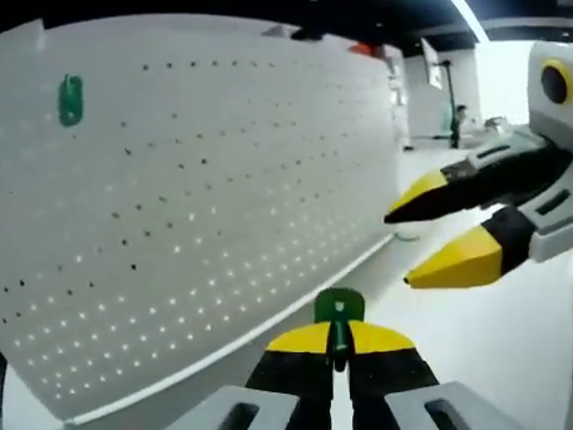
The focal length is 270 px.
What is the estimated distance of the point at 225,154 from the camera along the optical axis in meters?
0.276

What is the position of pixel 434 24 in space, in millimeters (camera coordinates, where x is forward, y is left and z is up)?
(3153, -2380, 3272)

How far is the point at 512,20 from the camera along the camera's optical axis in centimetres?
227.5

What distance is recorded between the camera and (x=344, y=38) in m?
3.515

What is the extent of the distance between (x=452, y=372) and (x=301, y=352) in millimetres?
234

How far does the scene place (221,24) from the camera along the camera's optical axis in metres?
2.357

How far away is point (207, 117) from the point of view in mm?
255

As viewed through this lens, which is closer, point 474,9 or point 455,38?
point 474,9

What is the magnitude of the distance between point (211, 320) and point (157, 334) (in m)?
0.069

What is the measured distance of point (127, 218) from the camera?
0.220m

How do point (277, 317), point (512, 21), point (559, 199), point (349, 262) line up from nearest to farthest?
point (559, 199), point (277, 317), point (349, 262), point (512, 21)

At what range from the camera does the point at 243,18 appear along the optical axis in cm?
249.5

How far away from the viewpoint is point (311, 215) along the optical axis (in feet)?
1.221

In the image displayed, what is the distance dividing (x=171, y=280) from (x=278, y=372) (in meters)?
0.222

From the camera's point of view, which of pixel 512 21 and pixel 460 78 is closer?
pixel 512 21

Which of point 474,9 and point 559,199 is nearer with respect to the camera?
point 559,199

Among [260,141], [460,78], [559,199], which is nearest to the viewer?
[559,199]

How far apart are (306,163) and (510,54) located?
17.978 feet

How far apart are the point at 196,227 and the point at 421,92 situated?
5.060 metres

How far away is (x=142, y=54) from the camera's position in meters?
0.195

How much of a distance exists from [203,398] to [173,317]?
0.321 feet

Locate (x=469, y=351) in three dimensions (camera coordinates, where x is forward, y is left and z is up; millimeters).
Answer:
(216, -193, -159)

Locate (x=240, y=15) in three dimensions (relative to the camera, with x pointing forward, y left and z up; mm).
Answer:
(2456, 662, 2284)
